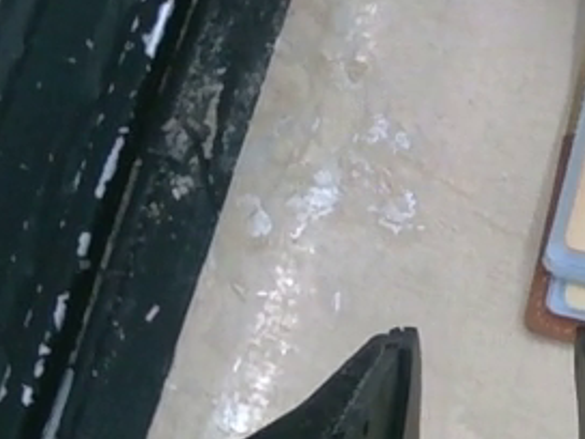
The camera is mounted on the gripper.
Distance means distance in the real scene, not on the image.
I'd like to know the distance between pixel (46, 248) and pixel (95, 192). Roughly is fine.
2 centimetres
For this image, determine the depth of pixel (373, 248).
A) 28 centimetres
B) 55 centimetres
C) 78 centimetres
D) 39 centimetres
A
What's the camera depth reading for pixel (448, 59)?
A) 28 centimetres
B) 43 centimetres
A
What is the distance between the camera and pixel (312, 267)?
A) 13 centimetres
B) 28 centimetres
B
